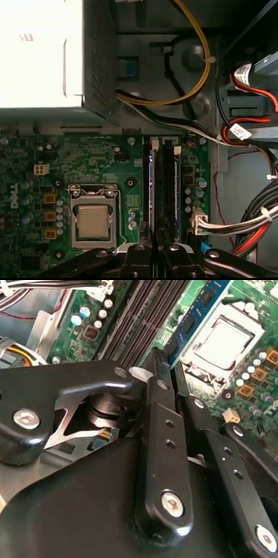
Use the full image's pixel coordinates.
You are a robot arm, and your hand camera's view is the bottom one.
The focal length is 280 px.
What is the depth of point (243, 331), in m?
0.22
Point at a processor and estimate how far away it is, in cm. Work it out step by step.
Location: (224, 339)
Opposite edges: (211, 363), (236, 325)
Apparent size = √((236 − 211)² + (363 − 325)²) = 45 px
Real size ≈ 3.6 cm
Depth = focal length × real size ÷ apparent size = 280 × 3.6 ÷ 45 = 22.4 cm
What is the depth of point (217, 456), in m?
0.09
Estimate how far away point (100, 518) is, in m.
0.06
